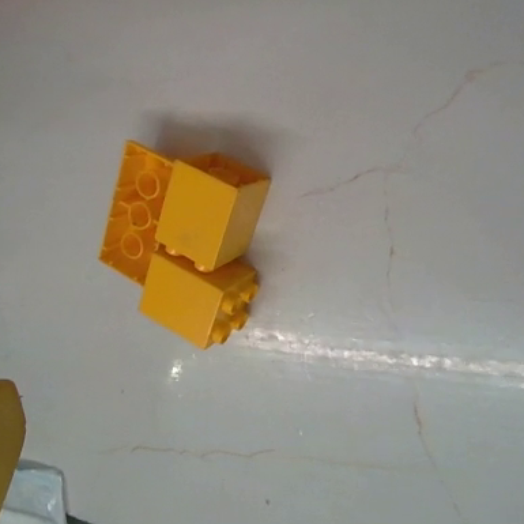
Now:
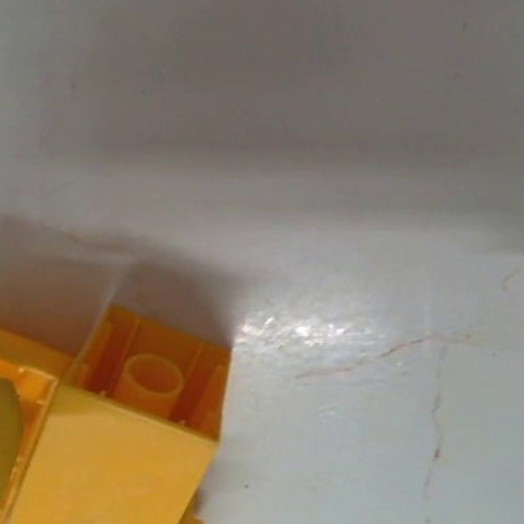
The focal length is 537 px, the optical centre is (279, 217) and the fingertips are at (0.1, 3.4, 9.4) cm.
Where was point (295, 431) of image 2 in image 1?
[307, 232]
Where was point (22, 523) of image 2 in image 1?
[160, 235]
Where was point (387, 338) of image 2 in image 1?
[352, 169]
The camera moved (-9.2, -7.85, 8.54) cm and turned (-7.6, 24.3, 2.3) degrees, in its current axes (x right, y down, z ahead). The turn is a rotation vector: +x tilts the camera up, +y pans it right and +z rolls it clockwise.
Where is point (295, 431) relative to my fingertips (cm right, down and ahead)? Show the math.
In image 1: (307, 232)
Lens distortion: small
Without the rotation = (307, 232) rotated by (7.6, -24.3, -2.3) degrees = (68, 162)
Parallax in y = 162 - 431 = -269 px
Pixels from centre = 162 - 217 = -55 px
Depth = (focal length * move down - pixels from centre * move ahead) / parallax = (537 * (-7.85) - (-55) * 8.54) / (-269) = (-4215.45 - (-469.7)) / (-269) = -3745.75 / (-269) = 13.9 cm
Right of the camera = (x - centre x) * depth / focal length = (295 - 279) * 13.9 / 537 = 0.4 cm
Down from the camera = (y - centre y) * depth / focal length = (431 - 217) * 13.9 / 537 = 5.5 cm
Offset = (right, down, depth) - fingertips = (0.4, 5.5, 13.9) - (0.1, 3.4, 9.4) = (0.3, 2.1, 4.5) cm
Between the fingers? no
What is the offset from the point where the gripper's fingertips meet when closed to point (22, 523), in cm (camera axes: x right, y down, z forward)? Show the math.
In image 1: (160, 235)
Lens distortion: small
Without the rotation = (160, 235) rotated by (7.6, -24.3, -2.3) degrees = (-125, 170)
Parallax in y = 170 - 523 = -353 px
Pixels from centre = 170 - 217 = -47 px
Depth = (focal length * move down - pixels from centre * move ahead) / parallax = (537 * (-7.85) - (-47) * 8.54) / (-353) = (-4215.45 - (-401.38)) / (-353) = -3814.07 / (-353) = 10.8 cm
Right of the camera = (x - centre x) * depth / focal length = (22 - 279) * 10.8 / 537 = -5.2 cm
Down from the camera = (y - centre y) * depth / focal length = (523 - 217) * 10.8 / 537 = 6.2 cm
Offset = (right, down, depth) - fingertips = (-5.2, 6.2, 10.8) - (0.1, 3.4, 9.4) = (-5.3, 2.8, 1.4) cm
Between the fingers? no
